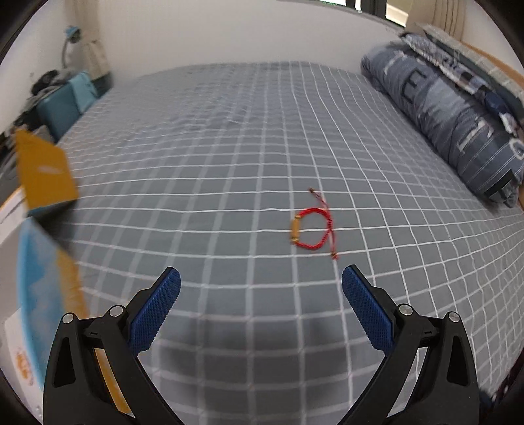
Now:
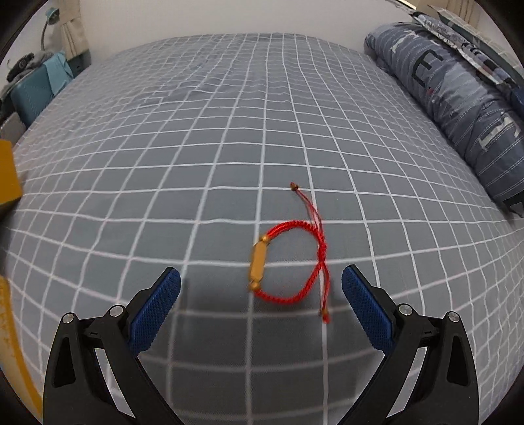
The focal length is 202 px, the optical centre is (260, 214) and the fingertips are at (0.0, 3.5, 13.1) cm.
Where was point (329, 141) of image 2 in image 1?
[332, 160]
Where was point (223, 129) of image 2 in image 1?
[260, 154]
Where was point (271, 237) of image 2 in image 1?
[302, 216]
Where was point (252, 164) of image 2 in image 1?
[284, 177]
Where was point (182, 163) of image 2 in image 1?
[237, 178]
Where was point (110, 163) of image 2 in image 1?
[177, 175]
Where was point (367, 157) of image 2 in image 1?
[359, 170]
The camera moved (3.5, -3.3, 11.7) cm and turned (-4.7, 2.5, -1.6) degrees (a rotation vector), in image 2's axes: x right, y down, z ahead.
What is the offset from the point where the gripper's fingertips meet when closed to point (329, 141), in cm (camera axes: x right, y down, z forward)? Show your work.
Same point in image 1: (332, 160)
Lens distortion: small
With the camera's turn undone = (332, 160) rotated by (4.7, -2.5, 1.6) degrees = (326, 145)
Shift in y = 145 − 141 = 4 px, too small to triangulate
Estimated depth ≈ 25.4 cm
Right of the camera ≈ 9.5 cm
Down from the camera ≈ -10.2 cm
Offset = (right, down, depth) − fingertips = (9.5, -10.2, 25.4) − (0.0, 3.5, 13.1) = (9.5, -13.7, 12.3) cm
Between the fingers? no
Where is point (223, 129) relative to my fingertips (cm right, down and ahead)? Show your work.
Same point in image 1: (260, 154)
Lens distortion: too large to triangulate
Estimated depth ≈ 24.8 cm
Right of the camera ≈ -5.0 cm
Down from the camera ≈ -11.3 cm
Offset = (right, down, depth) − fingertips = (-5.0, -11.3, 24.8) − (0.0, 3.5, 13.1) = (-5.0, -14.8, 11.7) cm
Between the fingers? no
